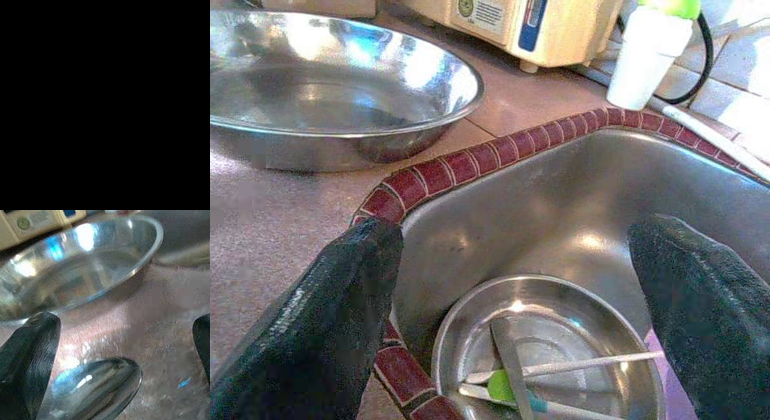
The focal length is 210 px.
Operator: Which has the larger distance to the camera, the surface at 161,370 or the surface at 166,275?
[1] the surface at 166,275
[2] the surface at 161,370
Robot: [1]
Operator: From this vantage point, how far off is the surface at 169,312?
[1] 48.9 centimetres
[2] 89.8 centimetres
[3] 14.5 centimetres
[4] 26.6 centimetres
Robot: [3]
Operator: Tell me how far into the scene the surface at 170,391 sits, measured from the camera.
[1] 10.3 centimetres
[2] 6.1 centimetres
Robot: [1]
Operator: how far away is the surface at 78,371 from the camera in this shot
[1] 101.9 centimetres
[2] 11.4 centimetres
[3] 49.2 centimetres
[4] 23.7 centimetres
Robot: [2]
